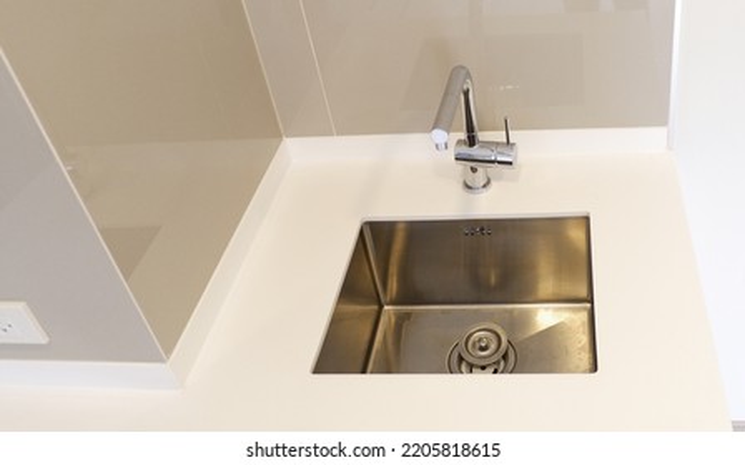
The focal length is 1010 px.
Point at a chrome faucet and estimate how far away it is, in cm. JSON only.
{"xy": [469, 141], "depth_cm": 164.8}
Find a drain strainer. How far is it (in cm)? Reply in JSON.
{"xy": [483, 351], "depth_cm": 167.9}
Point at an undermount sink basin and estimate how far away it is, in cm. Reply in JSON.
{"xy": [466, 299], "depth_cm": 177.8}
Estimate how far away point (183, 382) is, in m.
1.467
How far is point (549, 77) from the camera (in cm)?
166.4
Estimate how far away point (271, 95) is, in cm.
178.5
